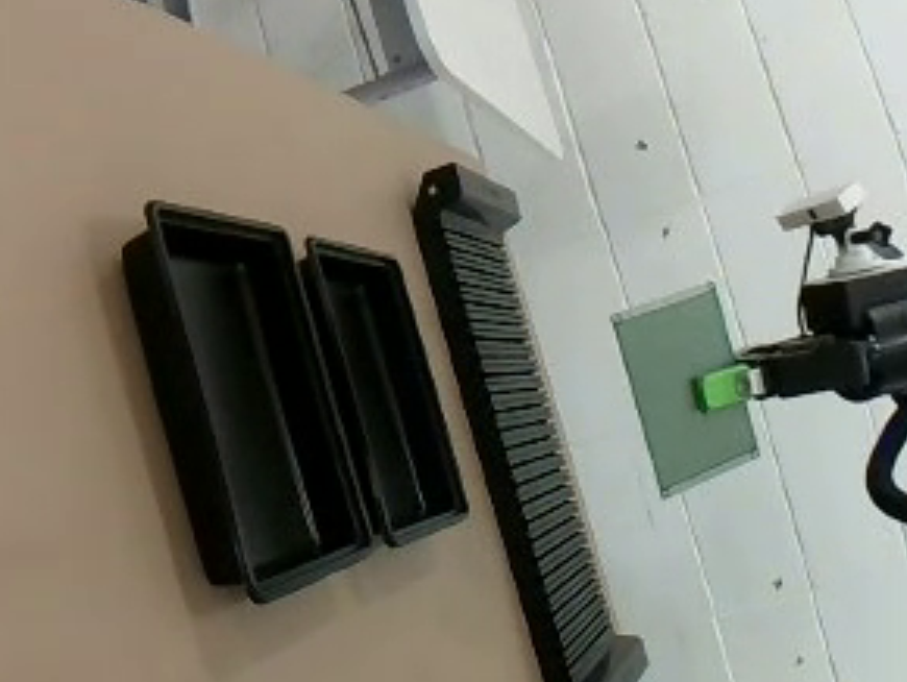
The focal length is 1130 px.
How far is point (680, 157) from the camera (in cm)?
205.6
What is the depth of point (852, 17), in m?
1.958
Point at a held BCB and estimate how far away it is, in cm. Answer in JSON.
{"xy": [686, 392], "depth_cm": 69.6}
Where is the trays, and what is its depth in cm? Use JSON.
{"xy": [295, 392], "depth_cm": 60.4}
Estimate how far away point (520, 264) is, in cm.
212.9
